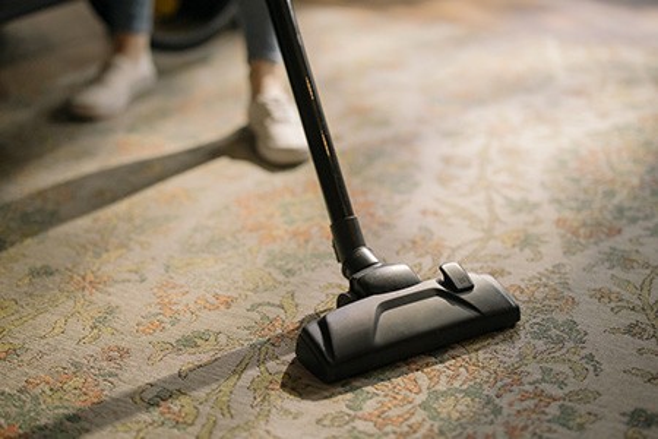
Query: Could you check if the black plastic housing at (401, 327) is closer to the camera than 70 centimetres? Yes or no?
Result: No
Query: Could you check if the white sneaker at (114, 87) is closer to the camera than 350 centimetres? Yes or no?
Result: Yes
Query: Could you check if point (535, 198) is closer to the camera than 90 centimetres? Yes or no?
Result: No
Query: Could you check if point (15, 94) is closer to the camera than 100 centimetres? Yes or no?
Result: No
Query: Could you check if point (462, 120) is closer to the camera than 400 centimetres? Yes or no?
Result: Yes
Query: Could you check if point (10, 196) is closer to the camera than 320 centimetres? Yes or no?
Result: Yes
